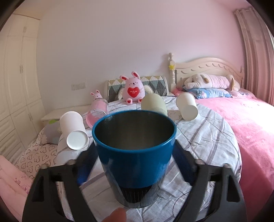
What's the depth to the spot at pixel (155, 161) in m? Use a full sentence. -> The spot at pixel (155, 161) sits 0.059 metres from the camera.
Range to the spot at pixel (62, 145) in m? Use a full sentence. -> In this image, the depth of the spot at pixel (62, 145) is roughly 0.216 metres.
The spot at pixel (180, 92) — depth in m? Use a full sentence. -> The camera's distance to the spot at pixel (180, 92) comes out to 1.208 metres.
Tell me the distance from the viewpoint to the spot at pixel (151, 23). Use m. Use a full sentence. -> Seen from the camera, the spot at pixel (151, 23) lies at a depth of 1.004 metres.
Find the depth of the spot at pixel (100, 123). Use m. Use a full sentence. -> Judging by eye, the spot at pixel (100, 123) is 0.088 metres from the camera.
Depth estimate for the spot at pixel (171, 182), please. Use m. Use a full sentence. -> From the viewpoint of this photo, the spot at pixel (171, 182) is 0.120 metres away.
